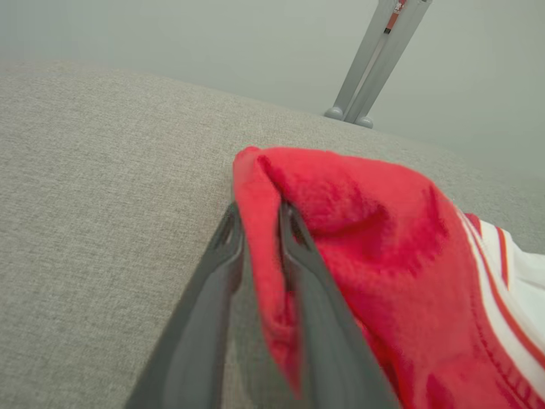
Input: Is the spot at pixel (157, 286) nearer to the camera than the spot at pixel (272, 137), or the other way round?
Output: Closer: the spot at pixel (157, 286)
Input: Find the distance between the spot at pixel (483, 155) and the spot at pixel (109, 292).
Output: My estimate is 800 millimetres.
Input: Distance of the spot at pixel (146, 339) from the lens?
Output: Looks like 122 millimetres.
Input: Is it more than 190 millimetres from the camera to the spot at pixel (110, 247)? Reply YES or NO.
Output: NO
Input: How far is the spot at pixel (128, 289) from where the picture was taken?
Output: The camera is 133 millimetres from the spot at pixel (128, 289).
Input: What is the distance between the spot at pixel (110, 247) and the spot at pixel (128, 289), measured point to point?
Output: Roughly 27 millimetres in a straight line.
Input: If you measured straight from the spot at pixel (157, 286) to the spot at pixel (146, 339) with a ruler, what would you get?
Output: Roughly 25 millimetres in a straight line.
